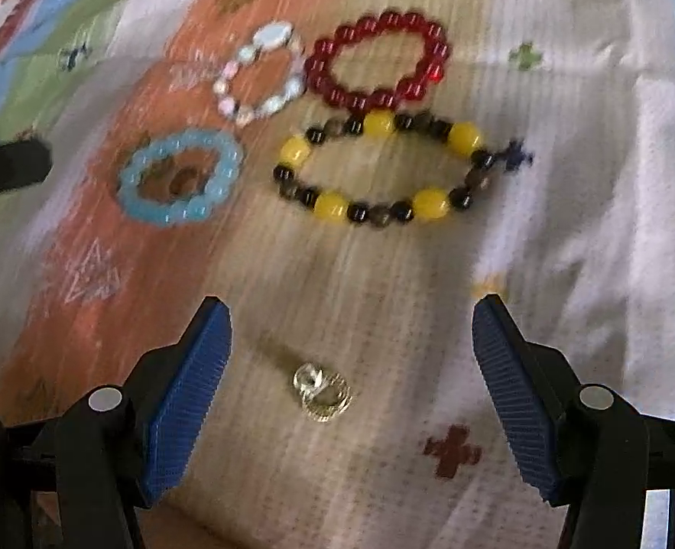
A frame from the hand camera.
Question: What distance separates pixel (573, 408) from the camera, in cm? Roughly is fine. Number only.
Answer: 7

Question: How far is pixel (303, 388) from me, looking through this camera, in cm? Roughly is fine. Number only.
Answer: 18

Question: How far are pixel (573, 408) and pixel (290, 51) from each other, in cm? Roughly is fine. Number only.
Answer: 23

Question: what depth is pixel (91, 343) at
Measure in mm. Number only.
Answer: 211

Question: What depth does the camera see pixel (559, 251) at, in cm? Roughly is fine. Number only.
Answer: 16

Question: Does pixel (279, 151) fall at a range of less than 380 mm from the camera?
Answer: Yes.

